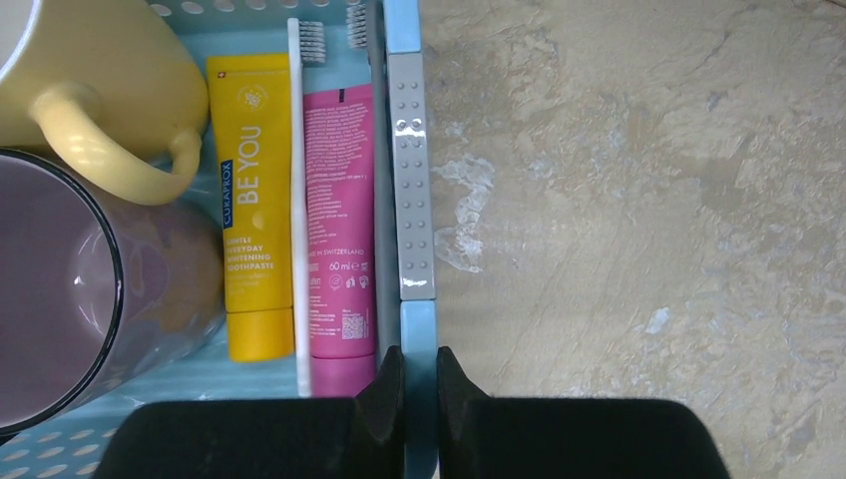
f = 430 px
For this image, determine the depth of the pink toothpaste at pixel <339, 109>. In meters, please. Format: JSON -> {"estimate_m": 0.203}
check: width of the yellow toothpaste at pixel <247, 79> < 0.012 m? Format: JSON -> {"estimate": false}
distance from the yellow mug at pixel <104, 95> to the pink toothpaste at pixel <339, 109> in meters? Format: JSON -> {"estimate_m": 0.091}
how big is the yellow toothpaste at pixel <247, 79> lengthwise
In meters, please. Format: JSON -> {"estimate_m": 0.140}
depth from camera for the yellow mug at pixel <104, 95>
In meters, please. Format: JSON -> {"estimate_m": 0.140}
